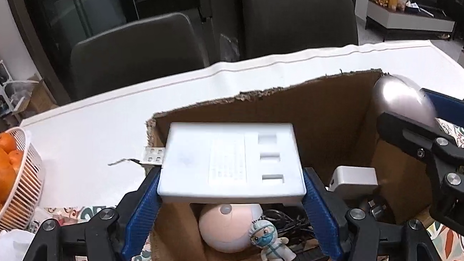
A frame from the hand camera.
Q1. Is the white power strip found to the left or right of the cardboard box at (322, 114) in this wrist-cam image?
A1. Left.

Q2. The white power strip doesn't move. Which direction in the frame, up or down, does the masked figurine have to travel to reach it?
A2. Up.

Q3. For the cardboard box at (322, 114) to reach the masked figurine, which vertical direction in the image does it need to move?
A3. Down.

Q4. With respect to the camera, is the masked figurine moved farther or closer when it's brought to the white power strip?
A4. Closer.

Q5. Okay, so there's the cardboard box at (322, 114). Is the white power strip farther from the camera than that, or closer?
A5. Closer.

